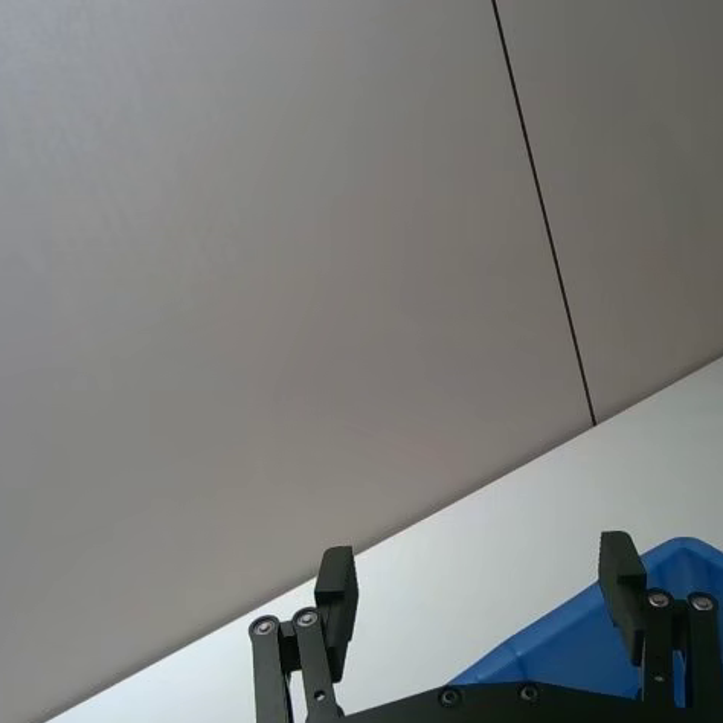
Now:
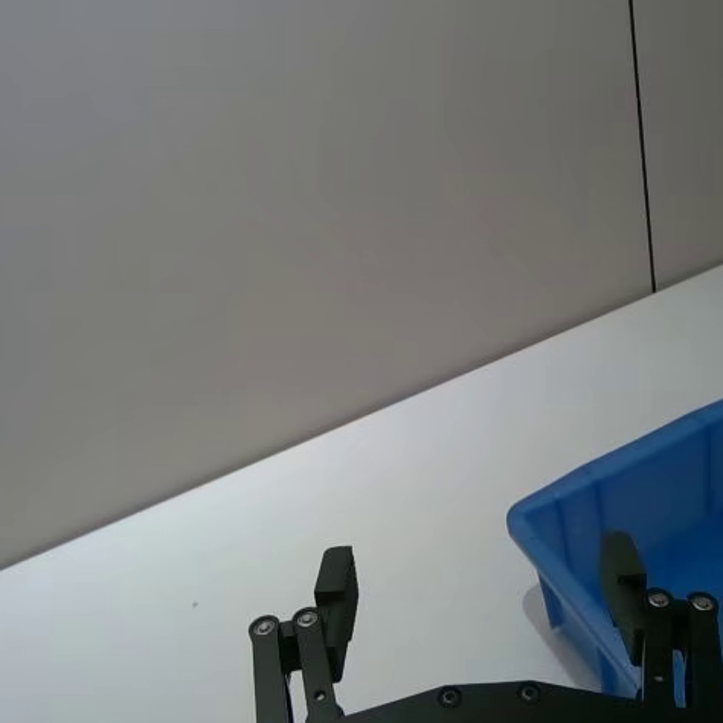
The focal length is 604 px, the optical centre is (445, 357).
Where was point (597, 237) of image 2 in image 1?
[530, 378]
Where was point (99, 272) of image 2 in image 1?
[28, 461]
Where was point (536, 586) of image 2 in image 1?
out of view
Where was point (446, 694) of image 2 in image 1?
on the gripper
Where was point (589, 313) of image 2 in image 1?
[532, 451]
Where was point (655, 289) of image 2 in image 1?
[594, 420]
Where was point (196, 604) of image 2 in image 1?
out of view
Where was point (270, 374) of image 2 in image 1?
[208, 545]
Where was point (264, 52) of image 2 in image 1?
[194, 244]
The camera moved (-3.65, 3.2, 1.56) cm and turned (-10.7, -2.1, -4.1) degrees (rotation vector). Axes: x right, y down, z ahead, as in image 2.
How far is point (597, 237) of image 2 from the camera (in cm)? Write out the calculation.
Match in image 1: (530, 378)
Lens distortion: small
Without the rotation = (530, 378) rotated by (10.7, 2.1, 4.1) degrees = (556, 271)
Shift in x = 556 - 597 = -41 px
Pixels from centre = 556 - 445 = 111 px
Depth = (focal length * move right - pixels from centre * move ahead) / shift = (604 * (-3.65) - 111 * 1.56) / (-41) = (-2204.6 - 173.16) / (-41) = -2377.76 / (-41) = 58.0 cm
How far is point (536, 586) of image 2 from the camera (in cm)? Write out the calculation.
Match in image 1: out of view, so can't triangulate
Depth: about 33.9 cm
